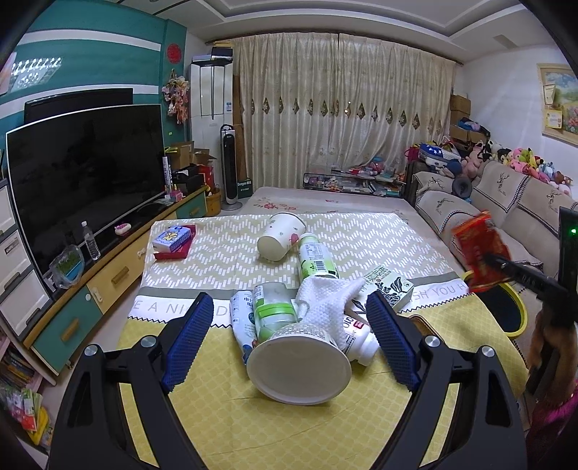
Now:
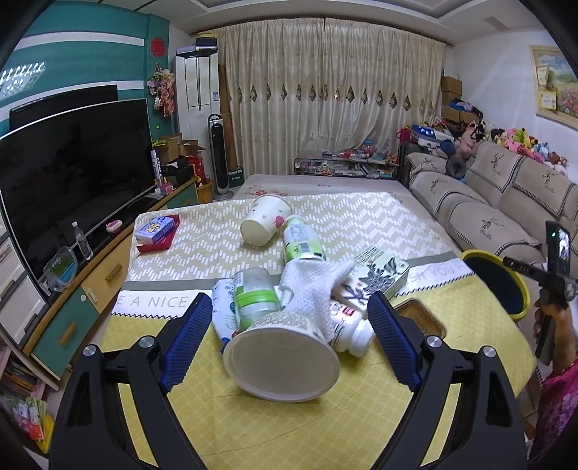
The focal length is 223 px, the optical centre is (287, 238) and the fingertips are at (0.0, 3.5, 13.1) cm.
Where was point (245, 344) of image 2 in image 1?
[267, 352]
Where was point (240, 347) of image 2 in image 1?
[262, 355]
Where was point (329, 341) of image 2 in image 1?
[341, 350]
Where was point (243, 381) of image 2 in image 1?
[263, 386]
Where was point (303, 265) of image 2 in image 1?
[318, 281]
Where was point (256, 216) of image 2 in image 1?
[273, 232]
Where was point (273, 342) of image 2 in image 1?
[291, 350]
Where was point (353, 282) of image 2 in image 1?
[363, 298]
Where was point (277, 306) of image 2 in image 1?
[295, 317]
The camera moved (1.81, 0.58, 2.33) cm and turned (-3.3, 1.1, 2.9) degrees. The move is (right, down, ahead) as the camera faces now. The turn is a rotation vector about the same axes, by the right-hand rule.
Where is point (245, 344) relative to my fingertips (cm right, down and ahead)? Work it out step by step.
Match in image 1: (267, 352)
Lens distortion: too large to triangulate
Depth by eye ≈ 14.7 cm
Right of the camera ≈ -3.0 cm
Down from the camera ≈ 7.7 cm
Offset = (right, down, depth) - fingertips = (-3.0, 7.7, 14.7) - (0.0, 3.5, 13.1) = (-3.0, 4.2, 1.6) cm
Between the fingers? no
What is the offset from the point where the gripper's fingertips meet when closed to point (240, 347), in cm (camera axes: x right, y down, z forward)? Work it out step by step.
Match in image 1: (262, 355)
Lens distortion: too large to triangulate
Depth by eye ≈ 14.9 cm
Right of the camera ≈ -3.5 cm
Down from the camera ≈ 8.1 cm
Offset = (right, down, depth) - fingertips = (-3.5, 8.1, 14.9) - (0.0, 3.5, 13.1) = (-3.5, 4.6, 1.8) cm
Between the fingers? no
